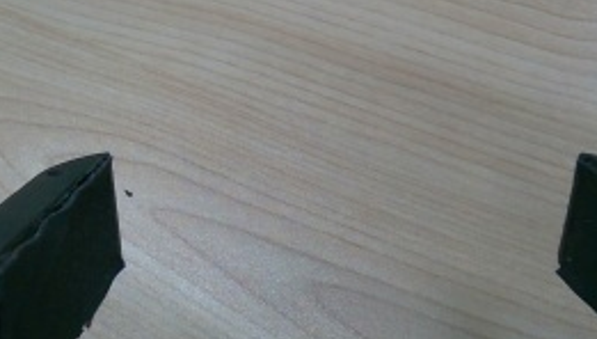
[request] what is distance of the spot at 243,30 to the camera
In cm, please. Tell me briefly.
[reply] Maybe 17.5 cm.
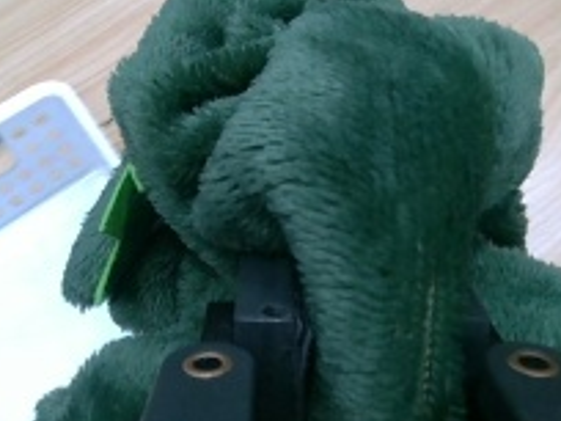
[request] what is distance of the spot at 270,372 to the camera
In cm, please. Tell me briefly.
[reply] Maybe 7.3 cm.
